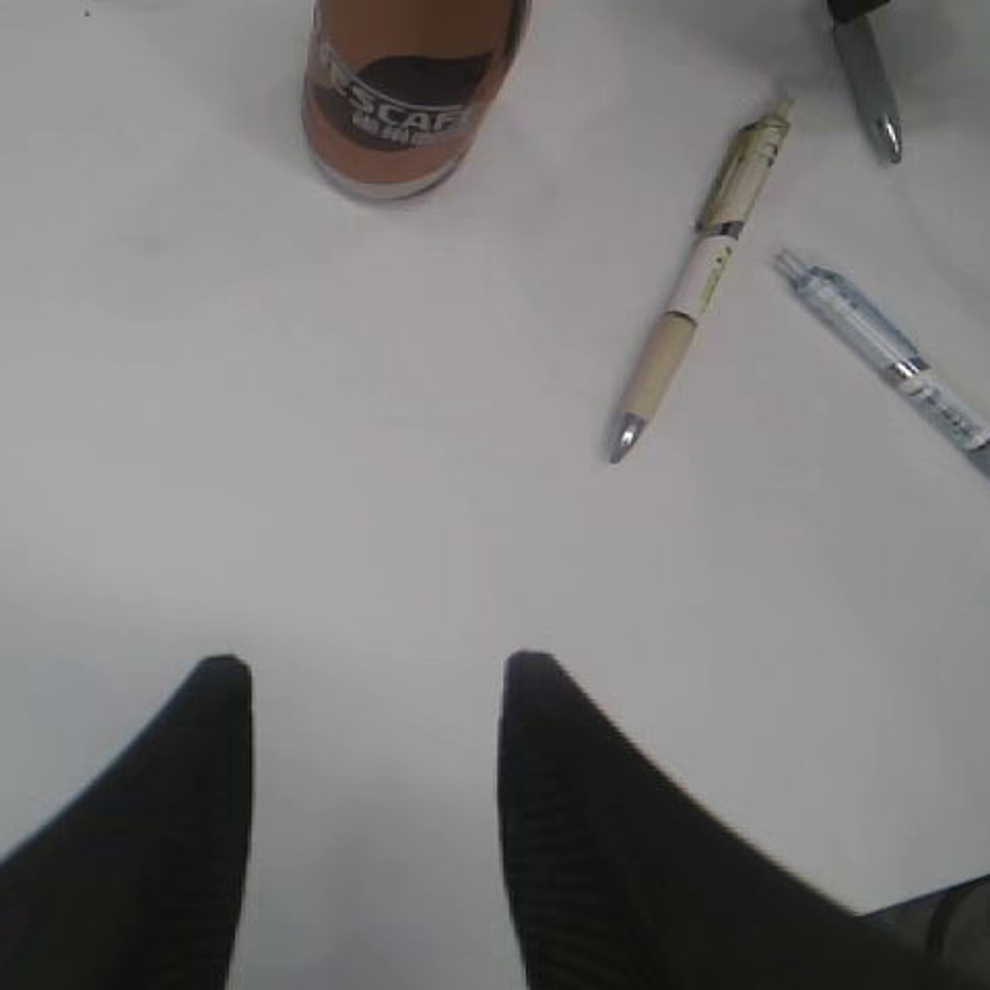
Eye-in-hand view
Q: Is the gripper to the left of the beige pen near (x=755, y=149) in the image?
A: Yes
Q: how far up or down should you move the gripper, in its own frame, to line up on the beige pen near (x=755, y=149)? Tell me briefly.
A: You'd move 5 centimeters up.
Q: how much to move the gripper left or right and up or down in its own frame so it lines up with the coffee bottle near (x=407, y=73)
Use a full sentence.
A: Move the gripper 1 centimeter to the right and 7 centimeters up.
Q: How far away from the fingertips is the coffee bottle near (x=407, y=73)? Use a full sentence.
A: From the fingertips, the distance to the coffee bottle near (x=407, y=73) comes to 19 centimeters.
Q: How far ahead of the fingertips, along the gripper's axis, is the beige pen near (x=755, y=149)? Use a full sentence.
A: Depth-wise, along the approach, the beige pen near (x=755, y=149) lies in front of the fingers by 27 centimeters.
